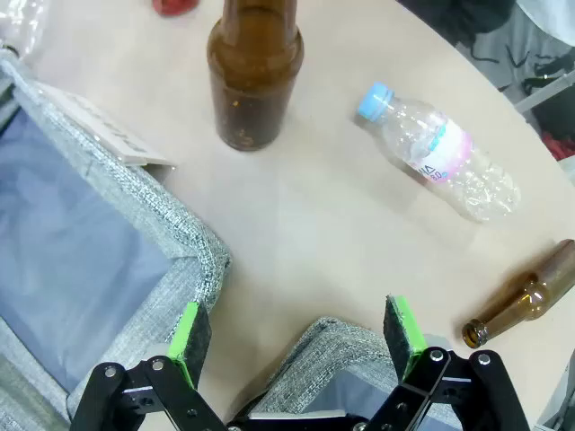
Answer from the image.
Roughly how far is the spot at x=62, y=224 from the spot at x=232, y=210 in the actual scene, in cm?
about 14.8 cm
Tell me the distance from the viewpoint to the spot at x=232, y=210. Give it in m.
about 0.258 m
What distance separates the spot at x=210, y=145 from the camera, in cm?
about 26.1 cm
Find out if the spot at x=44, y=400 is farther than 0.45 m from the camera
no
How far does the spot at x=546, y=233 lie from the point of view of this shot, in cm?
about 30.9 cm
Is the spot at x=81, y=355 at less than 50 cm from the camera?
yes
